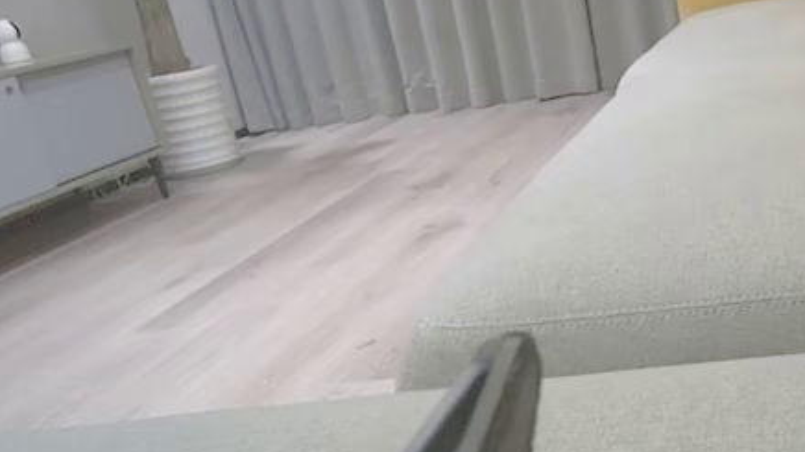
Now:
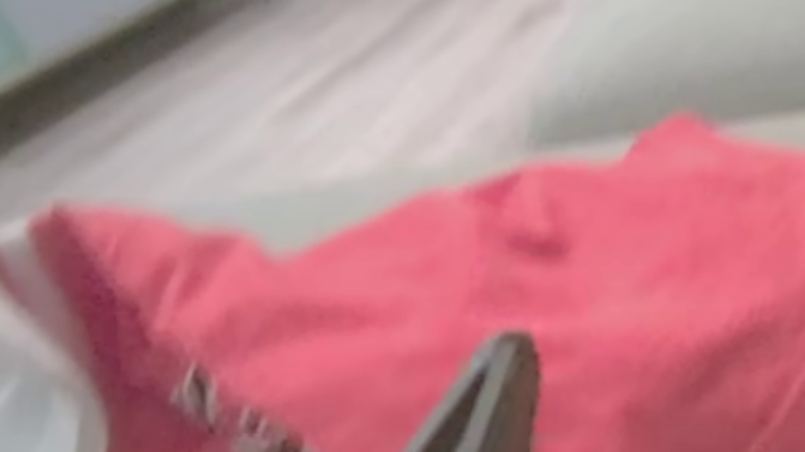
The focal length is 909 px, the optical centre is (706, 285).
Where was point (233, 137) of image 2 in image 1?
[104, 339]
